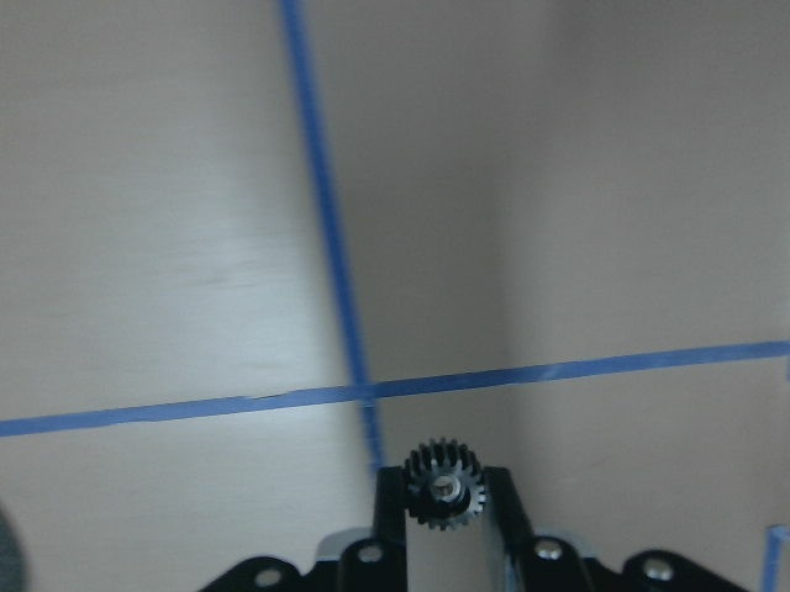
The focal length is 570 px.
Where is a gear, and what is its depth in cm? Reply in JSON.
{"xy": [446, 490], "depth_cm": 14.8}
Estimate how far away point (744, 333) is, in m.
0.312
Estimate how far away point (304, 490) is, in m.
0.339
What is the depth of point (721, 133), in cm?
27.6
